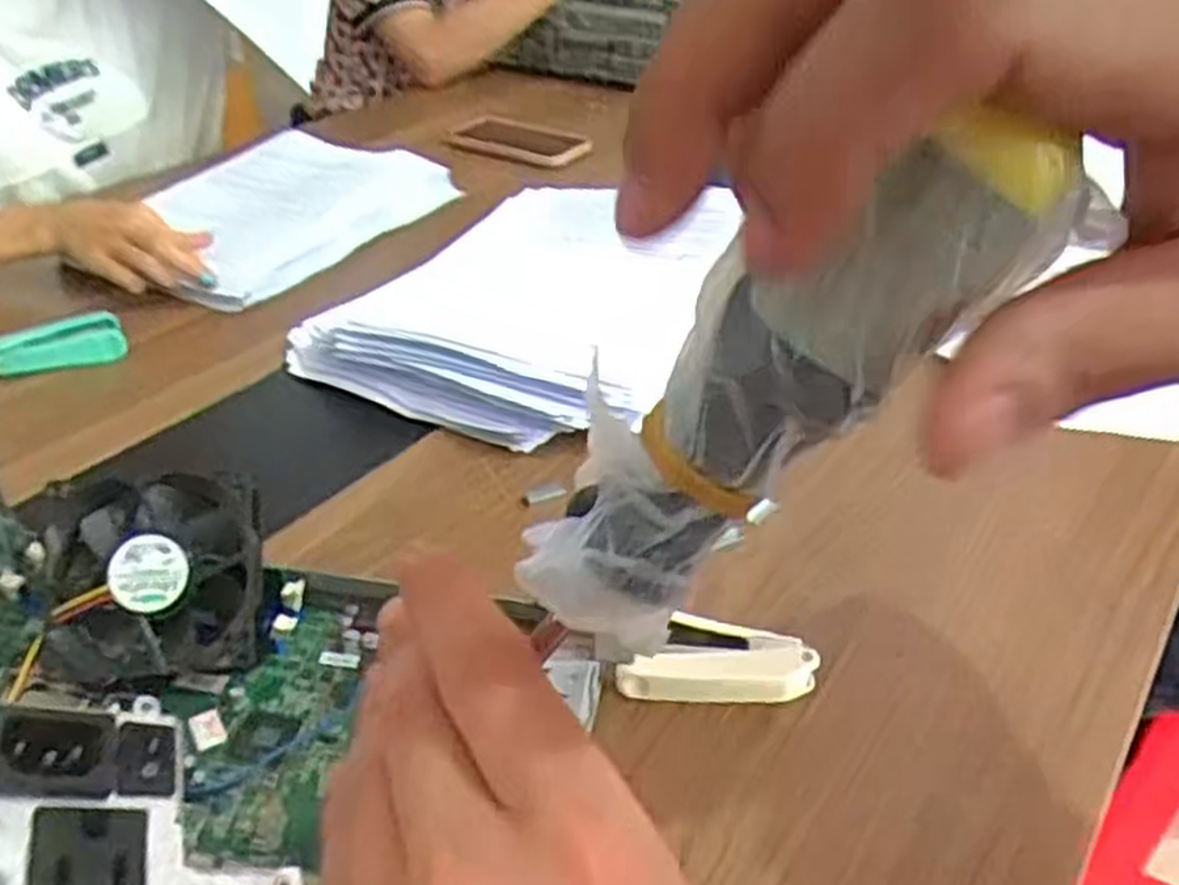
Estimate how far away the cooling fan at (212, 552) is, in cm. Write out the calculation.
Endpoints: (46, 571), (263, 571)
Physical size: about 10.0 cm
Apparent size = 263 - 46 = 217 px
Focal length: about 1000 px
Distance = focal length * physical size / apparent size = 1000 * 10.0 / 217 = 46.1 cm
